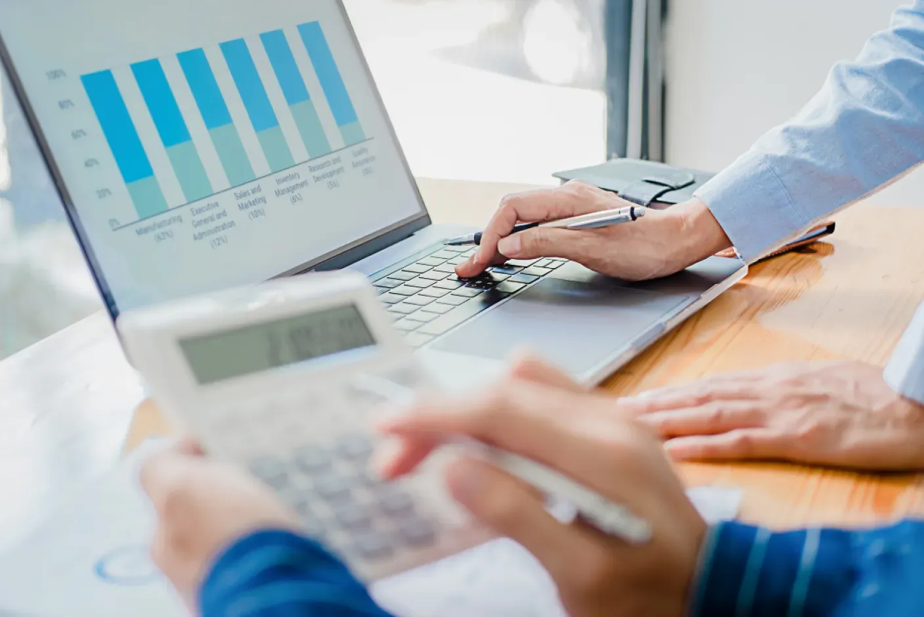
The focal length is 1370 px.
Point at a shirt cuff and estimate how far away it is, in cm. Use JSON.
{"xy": [752, 206], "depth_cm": 97.6}
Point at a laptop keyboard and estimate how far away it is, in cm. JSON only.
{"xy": [448, 293], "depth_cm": 91.1}
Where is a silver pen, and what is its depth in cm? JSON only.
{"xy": [567, 223], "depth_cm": 93.2}
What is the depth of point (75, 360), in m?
0.896
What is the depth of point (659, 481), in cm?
60.9
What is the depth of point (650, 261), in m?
0.927
